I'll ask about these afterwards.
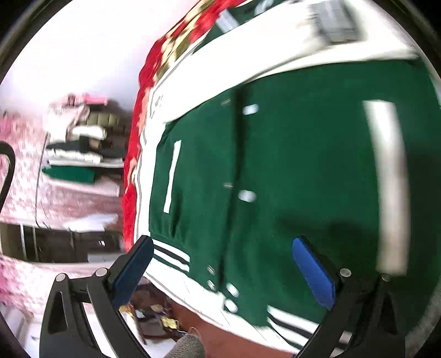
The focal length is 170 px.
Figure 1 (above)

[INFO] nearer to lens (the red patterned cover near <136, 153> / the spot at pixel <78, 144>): The red patterned cover near <136, 153>
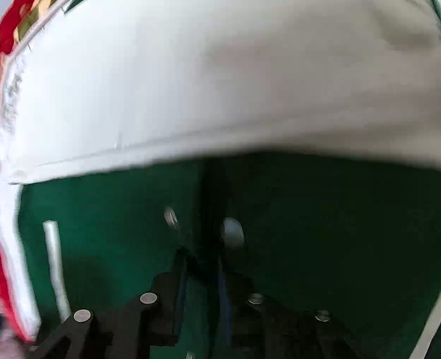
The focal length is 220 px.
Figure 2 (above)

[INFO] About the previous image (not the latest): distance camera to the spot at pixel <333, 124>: 119 millimetres
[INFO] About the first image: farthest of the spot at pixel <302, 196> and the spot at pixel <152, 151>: The spot at pixel <152, 151>
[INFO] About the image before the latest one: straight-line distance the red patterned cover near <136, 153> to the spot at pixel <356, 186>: 706 millimetres
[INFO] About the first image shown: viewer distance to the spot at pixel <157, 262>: 383 millimetres
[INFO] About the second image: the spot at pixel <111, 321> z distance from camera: 60 millimetres
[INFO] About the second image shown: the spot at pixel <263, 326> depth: 62 millimetres
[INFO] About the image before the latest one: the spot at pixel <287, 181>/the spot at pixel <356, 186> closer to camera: The spot at pixel <356, 186>
